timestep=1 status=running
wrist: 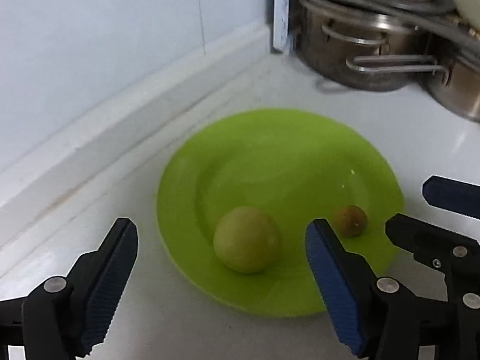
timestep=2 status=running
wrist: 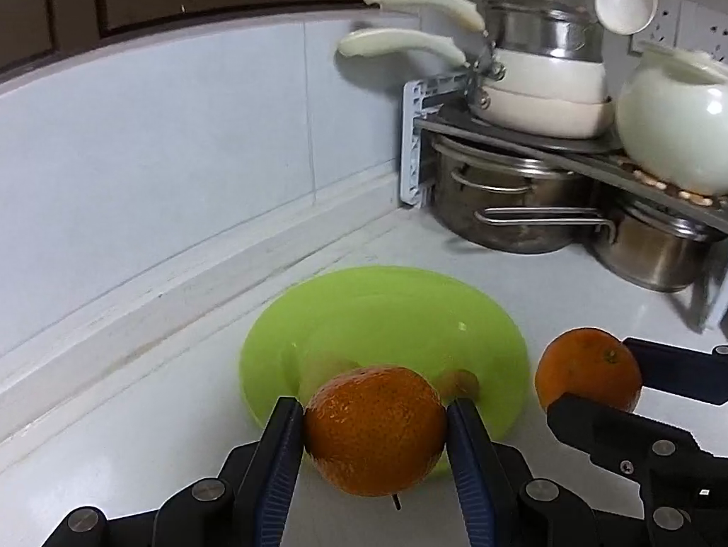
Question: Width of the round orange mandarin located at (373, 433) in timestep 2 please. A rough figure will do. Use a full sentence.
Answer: The estimated width of the round orange mandarin located at (373, 433) in timestep 2 is 4 centimetres.

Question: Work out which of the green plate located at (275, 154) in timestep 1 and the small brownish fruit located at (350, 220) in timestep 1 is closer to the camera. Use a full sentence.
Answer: Between the green plate located at (275, 154) in timestep 1 and the small brownish fruit located at (350, 220) in timestep 1, the lens is nearest to the small brownish fruit.

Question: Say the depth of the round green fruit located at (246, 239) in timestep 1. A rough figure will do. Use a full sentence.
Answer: The camera sees the round green fruit located at (246, 239) in timestep 1 at a depth of 21 centimetres.

